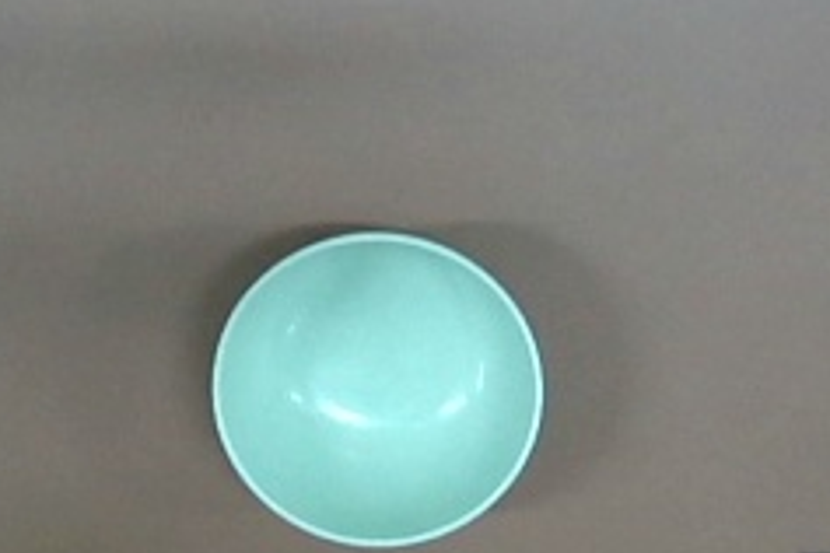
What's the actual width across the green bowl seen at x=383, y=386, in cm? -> 14.0cm
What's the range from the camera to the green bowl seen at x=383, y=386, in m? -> 0.600m
